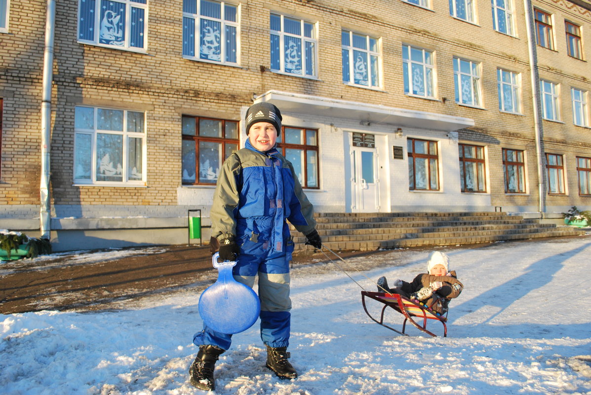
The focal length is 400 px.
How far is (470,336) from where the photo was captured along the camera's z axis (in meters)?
3.70

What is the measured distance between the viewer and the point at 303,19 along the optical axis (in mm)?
12703

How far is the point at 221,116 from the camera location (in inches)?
437

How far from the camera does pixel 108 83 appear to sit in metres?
9.82

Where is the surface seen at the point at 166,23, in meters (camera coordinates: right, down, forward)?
(-3.39, -4.57, 10.59)

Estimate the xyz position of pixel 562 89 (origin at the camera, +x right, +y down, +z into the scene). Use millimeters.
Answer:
(12561, -5108, 19000)

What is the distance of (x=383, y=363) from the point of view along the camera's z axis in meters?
2.74

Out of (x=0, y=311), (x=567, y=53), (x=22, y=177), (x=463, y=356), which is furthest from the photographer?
(x=567, y=53)

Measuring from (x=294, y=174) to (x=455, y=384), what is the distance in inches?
65.7

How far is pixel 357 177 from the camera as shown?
13055 millimetres

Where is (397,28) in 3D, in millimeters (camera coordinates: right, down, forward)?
(3581, -5963, 14227)

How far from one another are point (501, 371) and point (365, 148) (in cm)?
1106

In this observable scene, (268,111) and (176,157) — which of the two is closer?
(268,111)

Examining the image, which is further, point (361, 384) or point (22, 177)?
point (22, 177)

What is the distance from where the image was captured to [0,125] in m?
8.91

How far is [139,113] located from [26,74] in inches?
98.0

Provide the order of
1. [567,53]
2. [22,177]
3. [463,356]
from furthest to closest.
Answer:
1. [567,53]
2. [22,177]
3. [463,356]

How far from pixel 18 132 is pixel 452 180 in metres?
13.3

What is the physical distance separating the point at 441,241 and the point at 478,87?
875cm

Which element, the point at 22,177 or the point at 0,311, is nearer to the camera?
the point at 0,311

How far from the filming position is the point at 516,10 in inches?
690

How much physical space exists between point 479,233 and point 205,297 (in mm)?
10767

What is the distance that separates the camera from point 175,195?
10.3m
